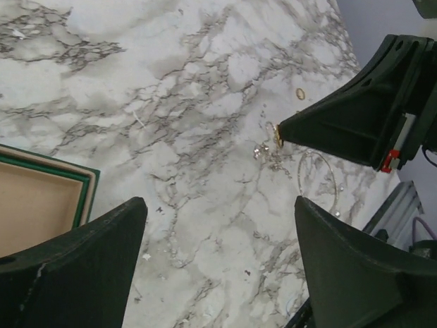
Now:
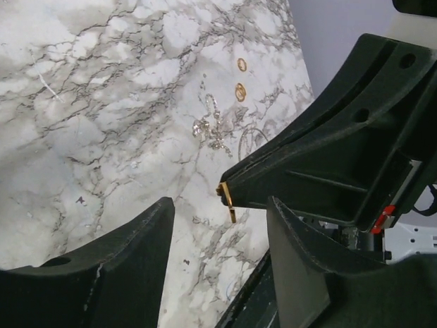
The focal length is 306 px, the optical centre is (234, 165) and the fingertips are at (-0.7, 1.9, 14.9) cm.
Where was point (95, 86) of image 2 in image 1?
[173, 118]
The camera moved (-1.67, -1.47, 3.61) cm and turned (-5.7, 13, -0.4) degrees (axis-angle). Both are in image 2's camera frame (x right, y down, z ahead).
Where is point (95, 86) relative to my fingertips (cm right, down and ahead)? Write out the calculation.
Match in image 1: (173, 118)
Lens distortion: small
Corrected for the turn = (173, 118) rotated by (5.7, -13, 0.4) degrees = (94, 80)
Parallax in y = 80 - 86 = -6 px, too small to triangulate
Estimated depth ≈ 27.2 cm
Right of the camera = (x - centre x) × depth / focal length = (95 - 234) × 27.2 / 306 = -12.4 cm
Down from the camera = (y - centre y) × depth / focal length = (86 - 165) × 27.2 / 306 = -7.0 cm
From the fingertips = (right, down, depth) - fingertips = (-12.4, -7.0, 27.2) - (-0.7, 1.9, 14.9) = (-11.7, -8.9, 12.3) cm
Is that point where the fingertips would close? no
